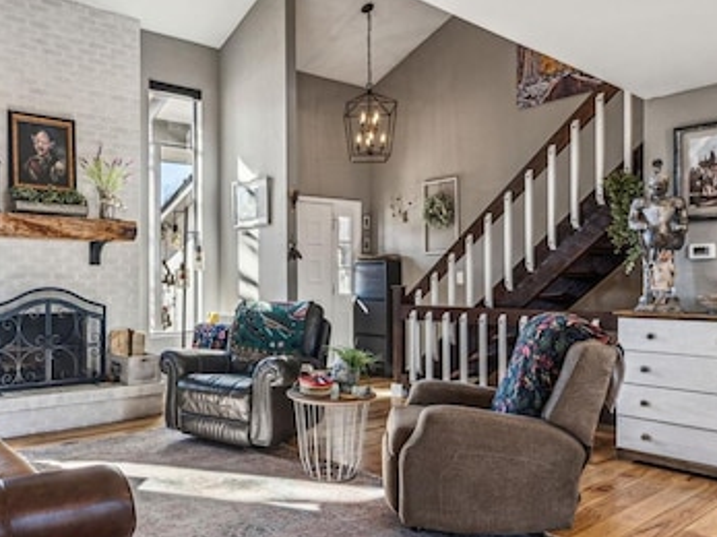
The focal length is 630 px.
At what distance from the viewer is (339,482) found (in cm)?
356

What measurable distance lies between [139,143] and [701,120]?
4280 millimetres

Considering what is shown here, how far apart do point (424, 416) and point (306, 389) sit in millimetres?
921

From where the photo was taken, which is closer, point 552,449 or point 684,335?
point 552,449

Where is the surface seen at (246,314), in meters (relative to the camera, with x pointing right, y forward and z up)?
(-0.84, 4.61, -0.35)

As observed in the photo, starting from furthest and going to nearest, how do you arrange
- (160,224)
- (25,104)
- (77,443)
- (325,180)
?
(325,180) → (160,224) → (25,104) → (77,443)

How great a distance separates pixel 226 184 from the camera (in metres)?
6.46

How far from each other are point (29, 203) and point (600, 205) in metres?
4.38

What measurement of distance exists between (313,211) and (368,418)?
9.80 ft

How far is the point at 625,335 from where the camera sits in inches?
170

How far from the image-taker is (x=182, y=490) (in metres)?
3.28

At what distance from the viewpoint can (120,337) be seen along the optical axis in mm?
5118

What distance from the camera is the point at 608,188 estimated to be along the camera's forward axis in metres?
4.98

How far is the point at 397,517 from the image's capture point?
120 inches

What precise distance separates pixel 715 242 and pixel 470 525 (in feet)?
8.79

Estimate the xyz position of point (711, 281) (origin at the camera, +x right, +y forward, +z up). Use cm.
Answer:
(216, 446, -10)

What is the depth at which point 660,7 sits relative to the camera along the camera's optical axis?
327 centimetres

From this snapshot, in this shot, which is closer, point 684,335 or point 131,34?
point 684,335

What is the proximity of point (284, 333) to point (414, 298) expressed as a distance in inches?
73.7

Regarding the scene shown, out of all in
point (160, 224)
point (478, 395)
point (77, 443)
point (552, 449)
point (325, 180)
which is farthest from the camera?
point (325, 180)

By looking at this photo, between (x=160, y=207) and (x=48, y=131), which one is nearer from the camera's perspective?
(x=48, y=131)

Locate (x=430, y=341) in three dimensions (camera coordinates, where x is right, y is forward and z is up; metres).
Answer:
(0.58, 5.60, -0.64)

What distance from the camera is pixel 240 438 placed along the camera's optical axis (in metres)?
3.99
